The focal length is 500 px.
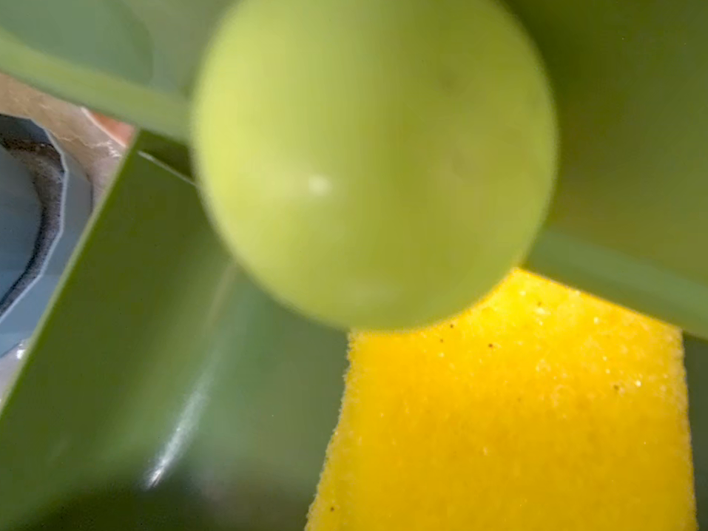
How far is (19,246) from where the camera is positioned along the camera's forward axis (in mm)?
286

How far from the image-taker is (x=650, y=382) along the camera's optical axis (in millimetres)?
87

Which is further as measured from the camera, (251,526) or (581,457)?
(251,526)

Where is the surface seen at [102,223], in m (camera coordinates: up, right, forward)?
(0.009, -0.058, 0.142)

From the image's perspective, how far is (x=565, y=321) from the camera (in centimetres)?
9.5

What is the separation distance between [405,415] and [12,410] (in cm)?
9.7

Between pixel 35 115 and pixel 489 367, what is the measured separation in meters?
0.342

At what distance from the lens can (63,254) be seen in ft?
0.951

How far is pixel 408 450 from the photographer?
99 millimetres

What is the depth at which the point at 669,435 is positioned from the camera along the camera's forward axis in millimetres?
83

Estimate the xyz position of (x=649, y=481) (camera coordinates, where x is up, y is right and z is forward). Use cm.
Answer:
(-3.8, 5.5, 8.2)

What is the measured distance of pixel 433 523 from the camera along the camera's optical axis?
0.093 metres

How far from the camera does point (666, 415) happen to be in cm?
8.4

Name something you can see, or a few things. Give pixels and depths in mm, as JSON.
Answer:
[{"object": "sponge", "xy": [501, 508], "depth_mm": 89}]

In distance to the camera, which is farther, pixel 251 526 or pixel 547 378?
pixel 251 526

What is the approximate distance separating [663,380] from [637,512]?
24 millimetres
